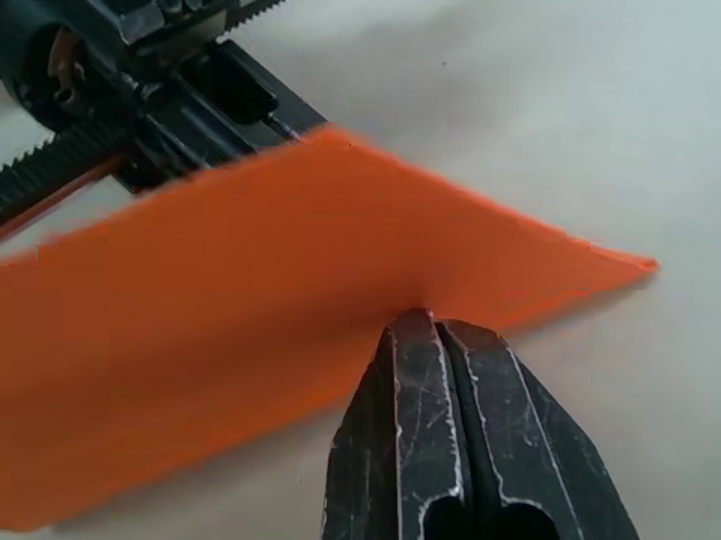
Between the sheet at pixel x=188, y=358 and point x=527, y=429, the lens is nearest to point x=527, y=429.
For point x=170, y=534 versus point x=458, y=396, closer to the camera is point x=458, y=396.
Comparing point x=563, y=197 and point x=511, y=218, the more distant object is point x=563, y=197.
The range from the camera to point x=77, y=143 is 0.124 m.
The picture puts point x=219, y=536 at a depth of 0.106 m.
